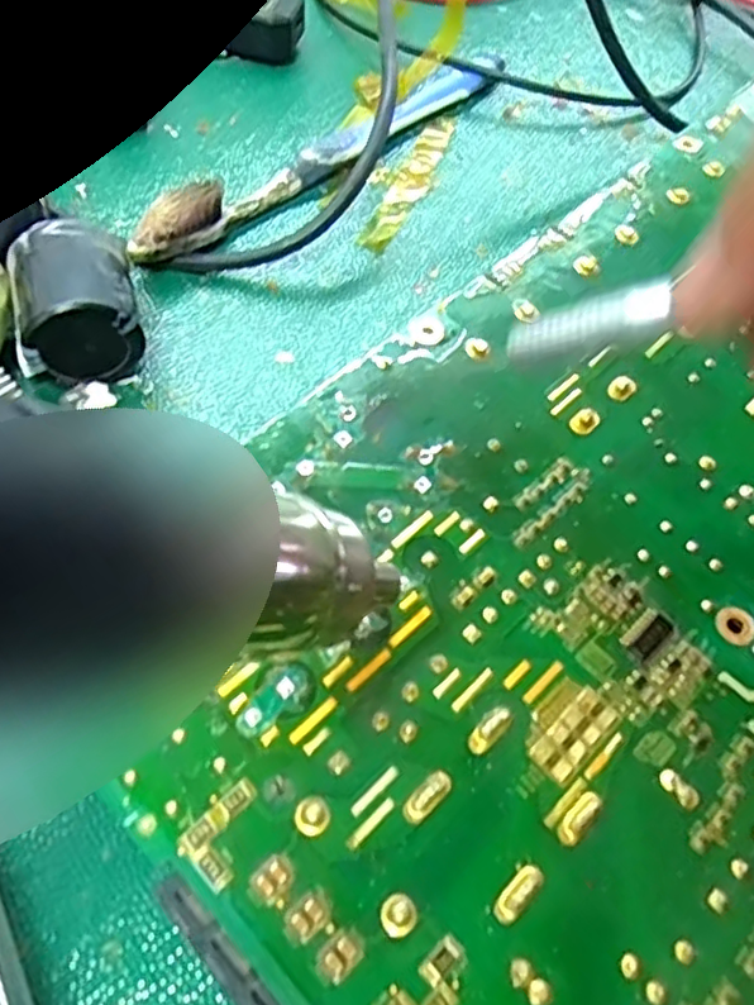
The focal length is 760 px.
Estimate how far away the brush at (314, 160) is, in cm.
25.6
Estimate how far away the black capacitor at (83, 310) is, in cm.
19.8
